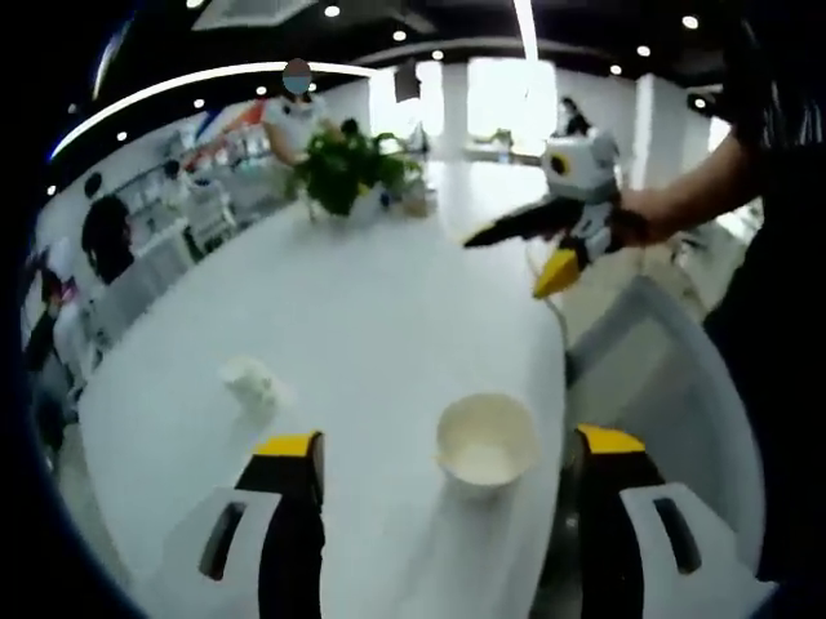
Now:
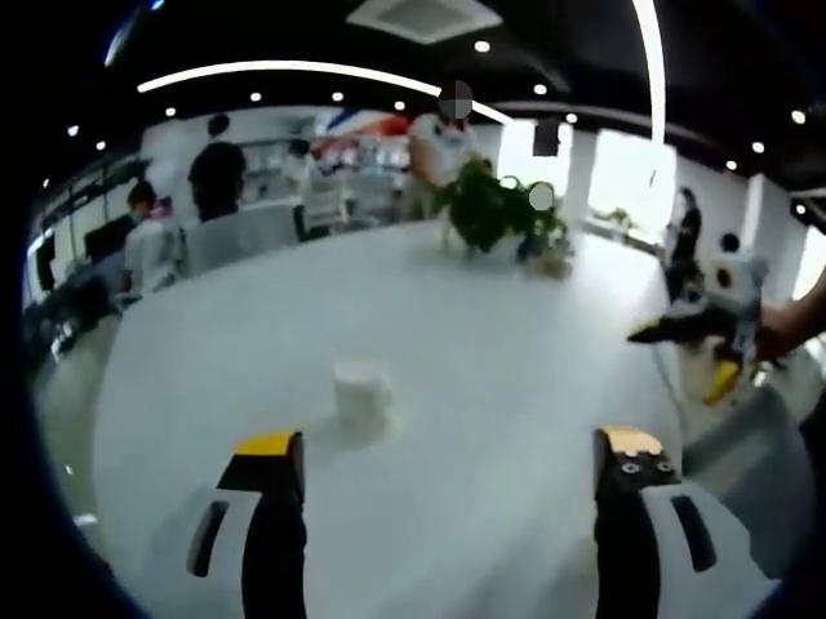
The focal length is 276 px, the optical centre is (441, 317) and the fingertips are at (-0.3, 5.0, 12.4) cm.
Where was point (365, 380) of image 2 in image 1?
[241, 375]
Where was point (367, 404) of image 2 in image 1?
[253, 393]
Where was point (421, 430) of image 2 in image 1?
[312, 398]
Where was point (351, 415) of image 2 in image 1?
[252, 406]
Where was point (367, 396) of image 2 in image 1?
[248, 387]
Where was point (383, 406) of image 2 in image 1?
[263, 391]
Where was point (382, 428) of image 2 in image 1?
[273, 408]
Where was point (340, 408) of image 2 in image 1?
[243, 403]
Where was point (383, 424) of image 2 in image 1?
[272, 404]
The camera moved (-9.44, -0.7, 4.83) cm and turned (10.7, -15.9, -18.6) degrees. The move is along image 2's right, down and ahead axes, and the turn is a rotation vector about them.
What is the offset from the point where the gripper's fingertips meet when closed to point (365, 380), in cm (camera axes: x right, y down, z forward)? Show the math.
Same point in image 1: (241, 375)
Lens distortion: too large to triangulate
Estimated depth ~ 23.3 cm
Right of the camera ~ -6.7 cm
Down from the camera ~ 5.6 cm
Offset = (right, down, depth) - fingertips = (-6.7, 5.6, 23.3) - (-0.3, 5.0, 12.4) = (-6.4, 0.6, 10.9) cm
Would the fingertips close on that exact spot? no
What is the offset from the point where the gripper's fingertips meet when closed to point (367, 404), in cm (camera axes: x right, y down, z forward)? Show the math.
Same point in image 1: (253, 393)
Lens distortion: too large to triangulate
Estimated depth ~ 23.9 cm
Right of the camera ~ -6.9 cm
Down from the camera ~ 8.0 cm
Offset = (right, down, depth) - fingertips = (-6.9, 8.0, 23.9) - (-0.3, 5.0, 12.4) = (-6.6, 3.0, 11.5) cm
Would the fingertips close on that exact spot? no
